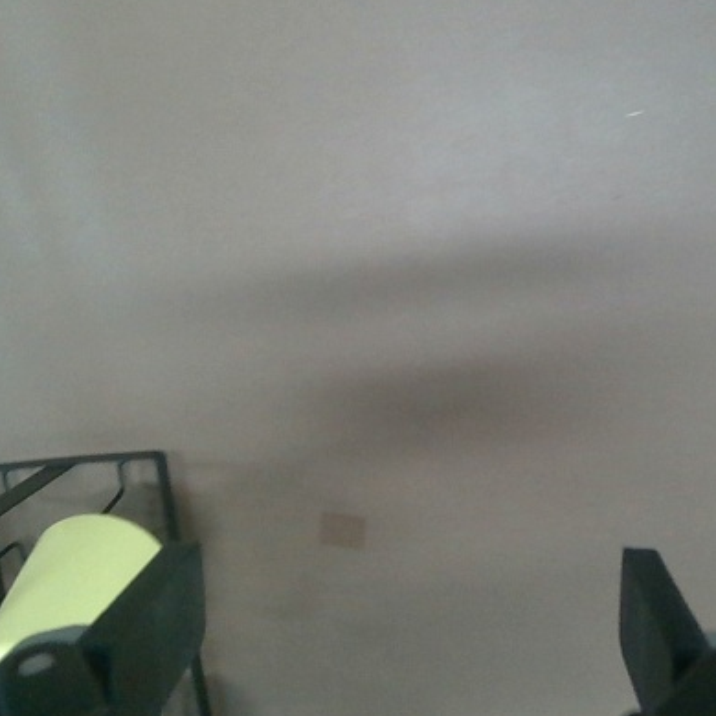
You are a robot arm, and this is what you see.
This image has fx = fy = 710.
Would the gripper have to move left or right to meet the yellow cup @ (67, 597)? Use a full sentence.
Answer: To center on the yellow cup @ (67, 597), the arm must translate left.
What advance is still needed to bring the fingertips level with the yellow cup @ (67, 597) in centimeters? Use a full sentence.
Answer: For the fingertips to be even with the yellow cup @ (67, 597), the arm must advance 13.2 centimeters.
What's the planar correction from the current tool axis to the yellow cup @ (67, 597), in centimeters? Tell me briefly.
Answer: Shift 15.9 centimeters to the left and 8.2 centimeters down.
